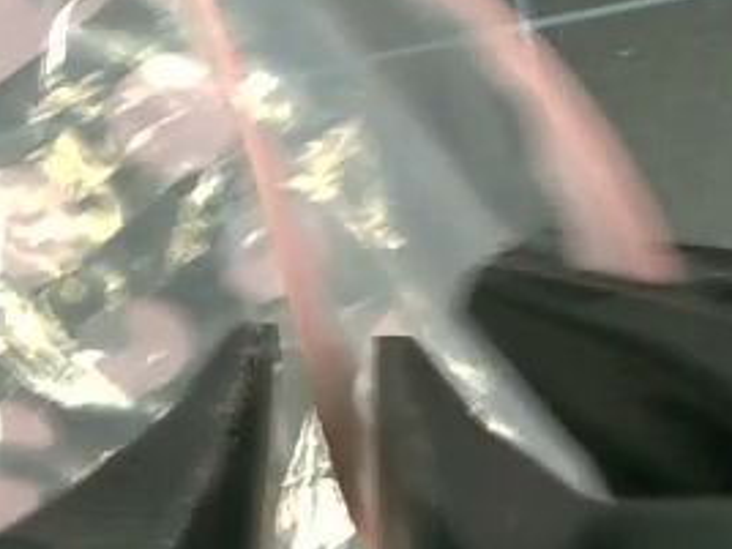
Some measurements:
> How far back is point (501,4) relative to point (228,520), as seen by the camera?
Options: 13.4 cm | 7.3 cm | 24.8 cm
24.8 cm
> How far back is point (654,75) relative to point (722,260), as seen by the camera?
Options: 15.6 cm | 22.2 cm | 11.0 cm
22.2 cm
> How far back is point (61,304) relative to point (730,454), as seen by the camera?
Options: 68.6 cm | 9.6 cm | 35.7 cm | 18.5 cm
18.5 cm
